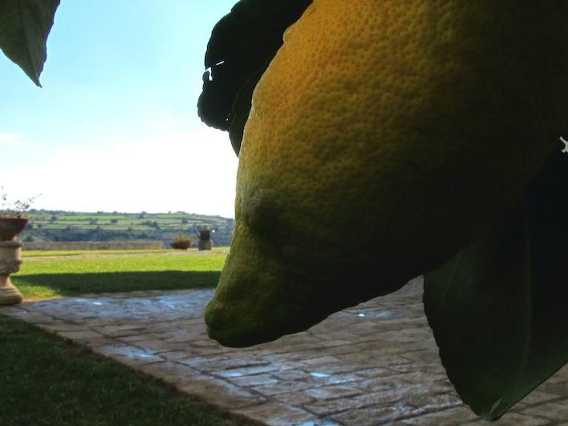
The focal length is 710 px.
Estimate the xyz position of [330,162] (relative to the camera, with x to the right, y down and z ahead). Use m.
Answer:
(0.02, -0.02, 0.25)

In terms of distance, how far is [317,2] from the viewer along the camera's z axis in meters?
0.27

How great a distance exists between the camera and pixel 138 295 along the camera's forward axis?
8463mm

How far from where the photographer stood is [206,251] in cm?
1930

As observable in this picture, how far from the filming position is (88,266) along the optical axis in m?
12.5

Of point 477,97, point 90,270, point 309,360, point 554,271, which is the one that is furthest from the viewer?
point 90,270

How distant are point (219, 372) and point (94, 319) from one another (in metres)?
2.35

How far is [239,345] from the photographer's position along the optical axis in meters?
0.30

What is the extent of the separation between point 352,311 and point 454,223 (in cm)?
703

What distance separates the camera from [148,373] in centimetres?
467

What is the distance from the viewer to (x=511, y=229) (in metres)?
0.31

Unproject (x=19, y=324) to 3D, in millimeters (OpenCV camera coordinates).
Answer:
(-2354, 994, 6241)

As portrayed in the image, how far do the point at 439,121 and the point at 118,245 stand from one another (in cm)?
2028

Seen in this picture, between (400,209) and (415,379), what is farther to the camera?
(415,379)

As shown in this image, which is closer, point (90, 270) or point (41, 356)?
point (41, 356)

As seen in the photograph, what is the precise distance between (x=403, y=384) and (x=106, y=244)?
16431 millimetres

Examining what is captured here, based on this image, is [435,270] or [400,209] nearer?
[400,209]

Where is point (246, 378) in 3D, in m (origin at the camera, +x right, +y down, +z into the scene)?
(-0.24, 1.06, 4.55)

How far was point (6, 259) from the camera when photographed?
731cm

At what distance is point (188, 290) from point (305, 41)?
892 cm

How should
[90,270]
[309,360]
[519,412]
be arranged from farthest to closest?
[90,270] > [309,360] > [519,412]

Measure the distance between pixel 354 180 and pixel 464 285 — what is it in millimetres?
105

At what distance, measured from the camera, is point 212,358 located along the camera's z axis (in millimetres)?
5123
